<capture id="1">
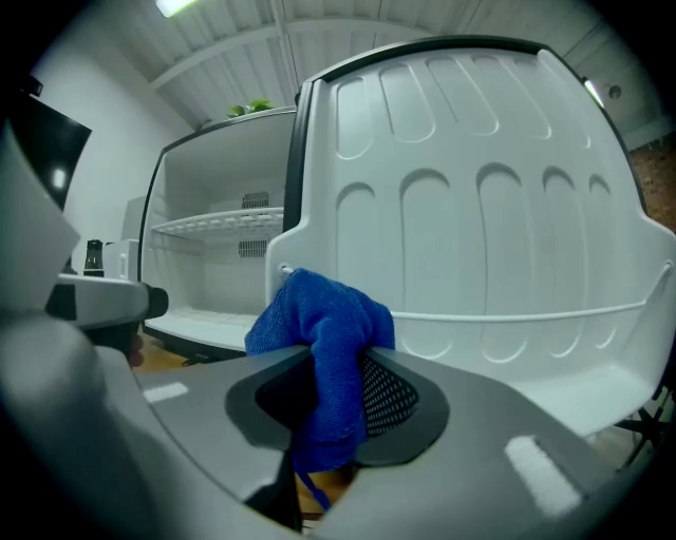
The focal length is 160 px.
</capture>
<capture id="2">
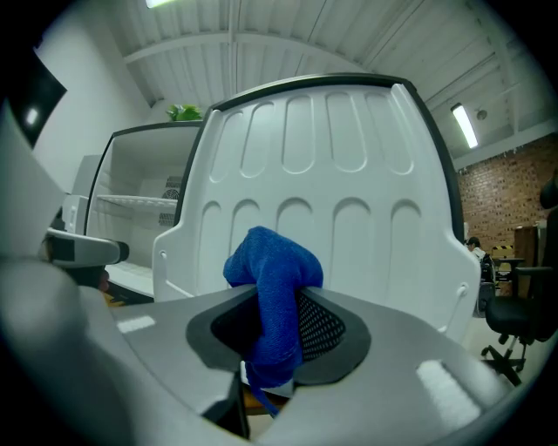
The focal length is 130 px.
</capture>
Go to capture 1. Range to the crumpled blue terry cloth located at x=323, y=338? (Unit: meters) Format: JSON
{"result_m": 0.090}
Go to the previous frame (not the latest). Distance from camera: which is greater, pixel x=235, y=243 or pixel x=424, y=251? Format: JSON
{"result": "pixel x=235, y=243"}
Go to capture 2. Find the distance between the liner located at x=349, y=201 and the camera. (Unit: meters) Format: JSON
{"result_m": 0.128}
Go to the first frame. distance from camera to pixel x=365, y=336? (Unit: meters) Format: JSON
{"result_m": 0.097}
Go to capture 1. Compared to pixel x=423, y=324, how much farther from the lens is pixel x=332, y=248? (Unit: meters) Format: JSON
{"result_m": 0.038}
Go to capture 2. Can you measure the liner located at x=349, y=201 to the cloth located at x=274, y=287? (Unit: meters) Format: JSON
{"result_m": 0.109}
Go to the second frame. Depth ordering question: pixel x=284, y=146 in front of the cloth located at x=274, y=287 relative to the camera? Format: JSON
{"result": false}
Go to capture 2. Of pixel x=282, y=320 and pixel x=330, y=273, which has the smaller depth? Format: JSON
{"result": "pixel x=282, y=320"}
